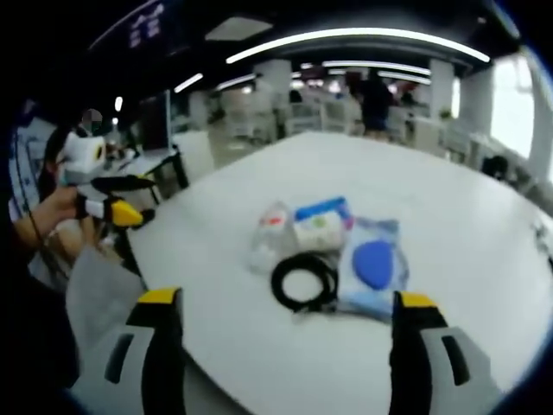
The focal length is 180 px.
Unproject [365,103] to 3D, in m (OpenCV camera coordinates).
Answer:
(1.197, -1.602, 2.210)

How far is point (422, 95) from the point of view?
3.339m

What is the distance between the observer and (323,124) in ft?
8.648

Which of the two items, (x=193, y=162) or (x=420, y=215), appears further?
(x=193, y=162)

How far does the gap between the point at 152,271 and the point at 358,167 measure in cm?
71.3

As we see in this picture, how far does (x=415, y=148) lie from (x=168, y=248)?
3283mm

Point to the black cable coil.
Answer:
(304,281)

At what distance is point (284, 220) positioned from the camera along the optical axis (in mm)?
353

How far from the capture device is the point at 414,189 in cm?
47.6

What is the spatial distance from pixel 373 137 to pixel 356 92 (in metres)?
0.811

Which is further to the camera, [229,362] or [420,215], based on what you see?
[420,215]

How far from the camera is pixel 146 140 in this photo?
0.601 m

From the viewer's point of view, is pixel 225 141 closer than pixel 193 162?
No

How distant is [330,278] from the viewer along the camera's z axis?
28.1cm

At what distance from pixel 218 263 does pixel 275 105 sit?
137.97 inches

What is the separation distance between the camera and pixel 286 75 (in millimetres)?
3632

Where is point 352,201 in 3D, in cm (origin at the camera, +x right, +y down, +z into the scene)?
(17.7, -2.6, 46.1)

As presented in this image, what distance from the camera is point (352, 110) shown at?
2250 mm
